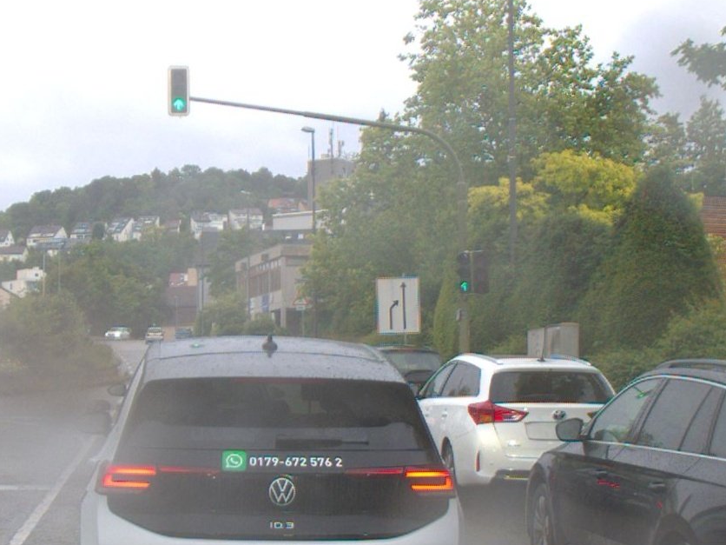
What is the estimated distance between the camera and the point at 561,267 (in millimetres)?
29840

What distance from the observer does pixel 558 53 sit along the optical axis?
194 feet

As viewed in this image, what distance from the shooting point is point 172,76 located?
95.7 ft

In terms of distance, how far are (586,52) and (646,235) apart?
33.7 meters

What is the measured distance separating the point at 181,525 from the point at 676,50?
1157 cm

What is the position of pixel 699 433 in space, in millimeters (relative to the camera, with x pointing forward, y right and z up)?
(7225, 1679, -773)

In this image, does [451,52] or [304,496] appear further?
[451,52]

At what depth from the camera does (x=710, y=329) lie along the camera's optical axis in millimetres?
22069

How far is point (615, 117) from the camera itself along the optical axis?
190ft

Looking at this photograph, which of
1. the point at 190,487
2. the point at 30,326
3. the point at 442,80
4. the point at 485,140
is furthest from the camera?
the point at 485,140

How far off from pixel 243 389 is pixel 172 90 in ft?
78.4

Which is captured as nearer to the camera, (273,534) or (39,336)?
(273,534)

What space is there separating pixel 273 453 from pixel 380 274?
44.2 metres

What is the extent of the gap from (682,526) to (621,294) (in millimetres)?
20482

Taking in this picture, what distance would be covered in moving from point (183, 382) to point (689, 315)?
17.6 m

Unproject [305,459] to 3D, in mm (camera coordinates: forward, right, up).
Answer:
(5847, -240, -744)

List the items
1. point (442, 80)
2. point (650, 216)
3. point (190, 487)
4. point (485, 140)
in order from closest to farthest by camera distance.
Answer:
1. point (190, 487)
2. point (650, 216)
3. point (442, 80)
4. point (485, 140)

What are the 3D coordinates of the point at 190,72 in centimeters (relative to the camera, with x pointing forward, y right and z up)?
(2918, -359, 396)

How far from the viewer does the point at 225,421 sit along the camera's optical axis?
5858 mm

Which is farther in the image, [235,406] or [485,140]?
[485,140]

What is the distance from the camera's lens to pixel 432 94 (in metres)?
54.4

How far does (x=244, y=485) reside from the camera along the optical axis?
5.80 metres

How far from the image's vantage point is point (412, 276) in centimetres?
4147
